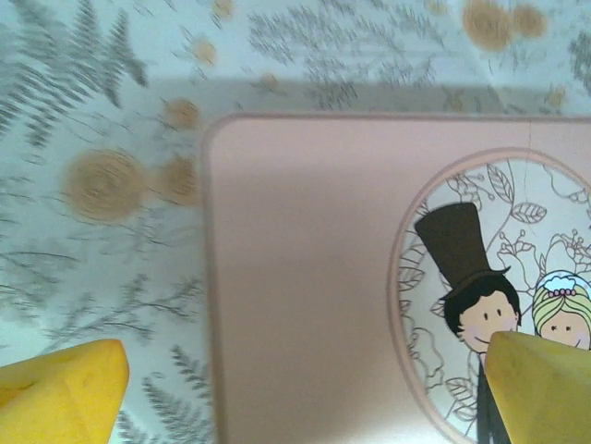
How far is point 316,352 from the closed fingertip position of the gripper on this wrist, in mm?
21

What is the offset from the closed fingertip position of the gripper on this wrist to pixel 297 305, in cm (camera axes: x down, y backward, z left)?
(-0.8, -2.1, 0.2)

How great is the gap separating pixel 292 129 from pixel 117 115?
0.406 feet

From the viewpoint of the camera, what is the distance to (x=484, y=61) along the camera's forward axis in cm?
26.6

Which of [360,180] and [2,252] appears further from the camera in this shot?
[2,252]

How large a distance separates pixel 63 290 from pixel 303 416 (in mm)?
138

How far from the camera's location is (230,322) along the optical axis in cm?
10.9

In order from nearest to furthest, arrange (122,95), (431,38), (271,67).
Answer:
1. (122,95)
2. (271,67)
3. (431,38)

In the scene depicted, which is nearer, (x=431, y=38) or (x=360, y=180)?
(x=360, y=180)

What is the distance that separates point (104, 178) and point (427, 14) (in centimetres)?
24.7

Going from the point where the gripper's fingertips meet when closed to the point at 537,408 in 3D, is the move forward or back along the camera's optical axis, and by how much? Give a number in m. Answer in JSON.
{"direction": "back", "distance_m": 0.019}

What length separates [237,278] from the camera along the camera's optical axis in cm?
11.2

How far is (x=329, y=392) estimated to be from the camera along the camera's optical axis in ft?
0.368

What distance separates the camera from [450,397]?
12.1cm

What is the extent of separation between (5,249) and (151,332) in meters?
0.081

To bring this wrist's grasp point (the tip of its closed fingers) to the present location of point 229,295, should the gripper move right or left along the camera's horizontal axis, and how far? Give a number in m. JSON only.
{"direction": "left", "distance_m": 0.023}

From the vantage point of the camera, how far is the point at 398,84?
24.4 cm

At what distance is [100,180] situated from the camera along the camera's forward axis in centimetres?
18.9

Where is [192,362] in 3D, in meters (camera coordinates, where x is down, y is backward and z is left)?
(0.071, -0.183, 0.054)

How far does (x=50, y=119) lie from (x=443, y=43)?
0.259 meters

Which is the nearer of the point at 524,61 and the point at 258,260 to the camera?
the point at 258,260

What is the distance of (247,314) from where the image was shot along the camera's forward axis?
11.1cm

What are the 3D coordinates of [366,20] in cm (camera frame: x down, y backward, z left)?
(-14.0, -24.8, -4.7)

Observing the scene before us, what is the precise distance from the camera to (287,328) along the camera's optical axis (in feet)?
0.370

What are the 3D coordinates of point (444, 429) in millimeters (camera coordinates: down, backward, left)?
(69, -119, -49)

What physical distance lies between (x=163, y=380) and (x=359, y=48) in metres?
0.233

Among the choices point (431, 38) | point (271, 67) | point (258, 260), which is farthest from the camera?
point (431, 38)
